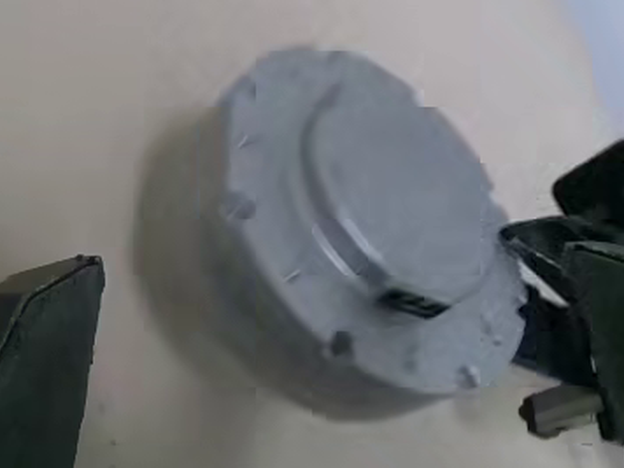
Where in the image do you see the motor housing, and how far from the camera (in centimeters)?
(370, 235), 13.9 centimeters

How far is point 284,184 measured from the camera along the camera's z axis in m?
0.138

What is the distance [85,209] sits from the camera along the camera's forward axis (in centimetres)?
15.8

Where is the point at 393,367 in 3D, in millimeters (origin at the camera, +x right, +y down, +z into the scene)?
(16, 27, 145)

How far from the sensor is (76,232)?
15.3 centimetres

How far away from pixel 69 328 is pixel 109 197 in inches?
3.11

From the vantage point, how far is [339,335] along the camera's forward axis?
14.1 centimetres

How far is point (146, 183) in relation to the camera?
0.174 m

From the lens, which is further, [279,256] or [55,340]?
[279,256]

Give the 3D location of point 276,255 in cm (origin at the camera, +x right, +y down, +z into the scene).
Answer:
(-0.7, 0.4, 13.5)

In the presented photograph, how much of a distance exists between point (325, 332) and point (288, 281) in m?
0.012

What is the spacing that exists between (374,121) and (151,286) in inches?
2.55

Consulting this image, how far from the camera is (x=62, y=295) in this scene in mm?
86

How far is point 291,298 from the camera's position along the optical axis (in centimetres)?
13.9

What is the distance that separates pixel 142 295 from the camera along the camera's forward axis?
160mm

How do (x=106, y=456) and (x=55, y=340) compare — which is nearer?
(x=55, y=340)

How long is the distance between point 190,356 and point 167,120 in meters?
0.068
